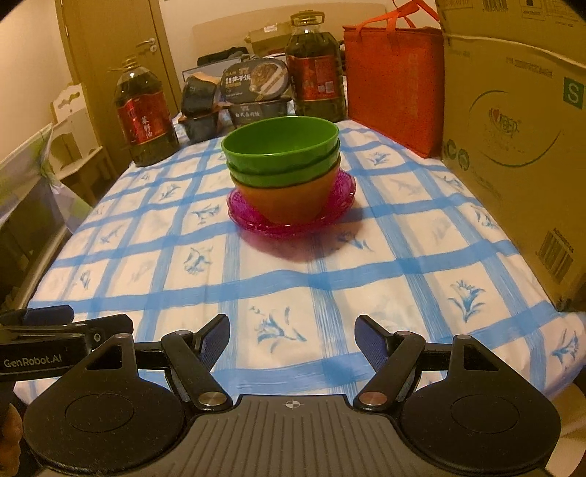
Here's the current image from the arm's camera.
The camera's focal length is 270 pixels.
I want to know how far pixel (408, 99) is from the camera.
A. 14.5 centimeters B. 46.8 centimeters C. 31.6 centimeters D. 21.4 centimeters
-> B
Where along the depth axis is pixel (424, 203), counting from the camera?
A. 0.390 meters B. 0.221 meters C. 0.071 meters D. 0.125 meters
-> A
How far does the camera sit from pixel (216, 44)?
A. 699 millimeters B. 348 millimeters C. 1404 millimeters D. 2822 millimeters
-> C
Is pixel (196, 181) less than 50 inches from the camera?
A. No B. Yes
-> B
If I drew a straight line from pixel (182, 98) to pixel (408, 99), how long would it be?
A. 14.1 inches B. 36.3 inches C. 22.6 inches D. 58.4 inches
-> C
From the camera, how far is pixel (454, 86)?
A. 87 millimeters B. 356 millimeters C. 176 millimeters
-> B
